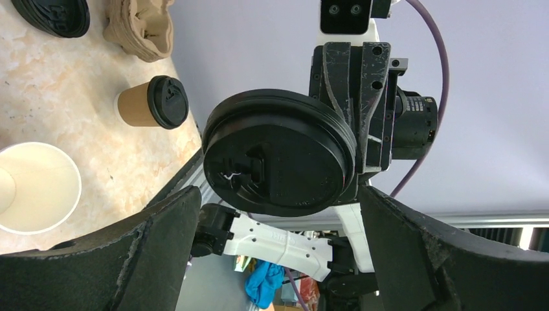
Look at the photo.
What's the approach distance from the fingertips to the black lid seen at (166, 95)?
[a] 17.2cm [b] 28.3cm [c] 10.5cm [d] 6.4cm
b

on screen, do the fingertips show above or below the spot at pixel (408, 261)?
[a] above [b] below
a

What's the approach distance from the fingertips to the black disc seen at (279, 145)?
1.1cm

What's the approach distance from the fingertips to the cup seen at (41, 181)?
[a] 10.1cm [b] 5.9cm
a

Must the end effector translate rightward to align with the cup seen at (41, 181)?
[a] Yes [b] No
b

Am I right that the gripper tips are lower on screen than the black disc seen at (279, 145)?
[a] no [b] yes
b

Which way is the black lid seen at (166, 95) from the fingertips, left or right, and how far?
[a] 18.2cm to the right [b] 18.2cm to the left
b

